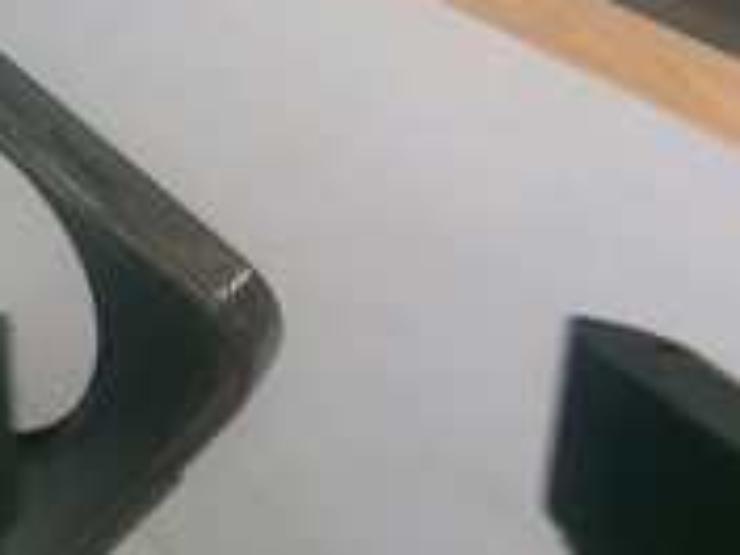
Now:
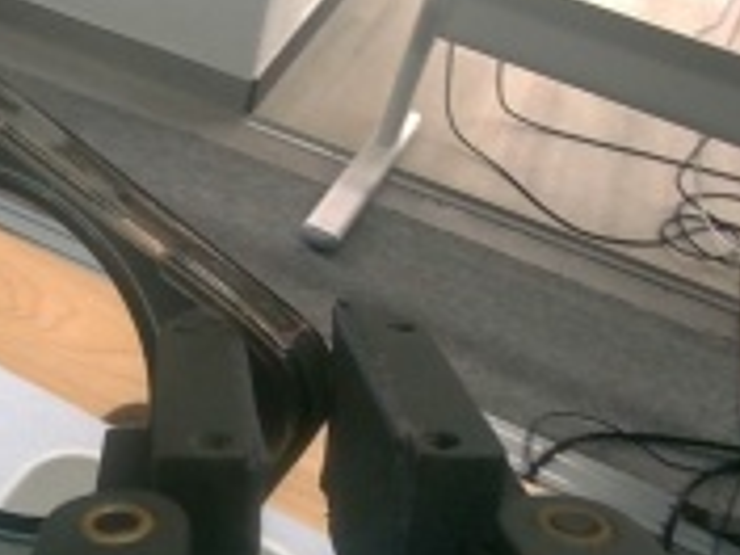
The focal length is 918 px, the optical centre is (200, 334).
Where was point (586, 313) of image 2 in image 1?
out of view
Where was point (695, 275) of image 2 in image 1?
out of view
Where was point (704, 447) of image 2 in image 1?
out of view
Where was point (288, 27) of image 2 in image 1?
out of view
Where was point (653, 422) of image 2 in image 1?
out of view
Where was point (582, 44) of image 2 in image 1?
out of view
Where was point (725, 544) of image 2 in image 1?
out of view
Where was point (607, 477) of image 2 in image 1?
out of view
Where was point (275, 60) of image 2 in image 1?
out of view
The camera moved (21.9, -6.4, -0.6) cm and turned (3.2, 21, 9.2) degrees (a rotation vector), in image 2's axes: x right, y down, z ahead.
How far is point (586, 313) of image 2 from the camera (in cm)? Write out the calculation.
Same point in image 1: out of view, so can't triangulate
Depth by eye ≈ 160.0 cm
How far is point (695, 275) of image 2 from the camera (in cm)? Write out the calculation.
Same point in image 1: out of view, so can't triangulate
Depth by eye ≈ 173.1 cm
